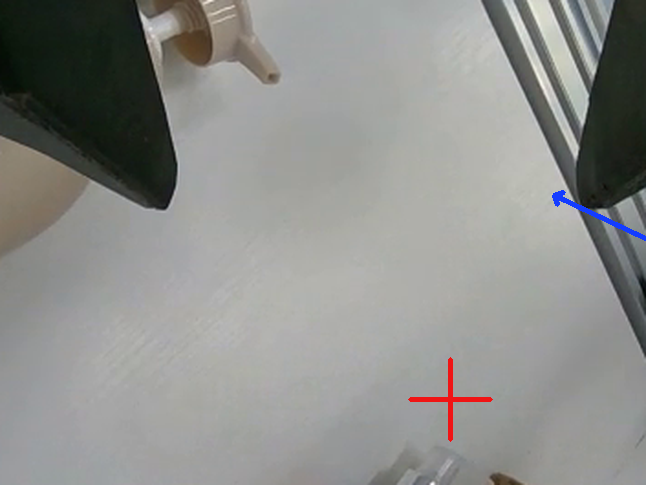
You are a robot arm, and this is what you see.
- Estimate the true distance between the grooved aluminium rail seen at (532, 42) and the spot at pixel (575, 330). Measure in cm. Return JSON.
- {"estimate_cm": 19.3}
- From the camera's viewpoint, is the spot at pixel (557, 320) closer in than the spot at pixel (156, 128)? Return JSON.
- {"estimate": false}
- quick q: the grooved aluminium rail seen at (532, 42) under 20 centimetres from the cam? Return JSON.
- {"estimate": false}
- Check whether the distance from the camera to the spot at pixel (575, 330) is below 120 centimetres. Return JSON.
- {"estimate": true}
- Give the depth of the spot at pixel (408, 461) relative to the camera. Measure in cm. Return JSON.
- {"estimate_cm": 40.2}
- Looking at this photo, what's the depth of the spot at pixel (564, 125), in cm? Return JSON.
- {"estimate_cm": 46.9}
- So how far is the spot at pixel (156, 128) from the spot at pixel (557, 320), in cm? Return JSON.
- {"estimate_cm": 38.5}
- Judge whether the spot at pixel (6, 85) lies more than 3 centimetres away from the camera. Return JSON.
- {"estimate": true}
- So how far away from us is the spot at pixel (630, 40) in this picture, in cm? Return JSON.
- {"estimate_cm": 12.0}
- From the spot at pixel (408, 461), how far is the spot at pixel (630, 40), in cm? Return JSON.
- {"estimate_cm": 32.4}
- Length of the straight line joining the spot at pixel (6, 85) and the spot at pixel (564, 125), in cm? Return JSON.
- {"estimate_cm": 43.4}
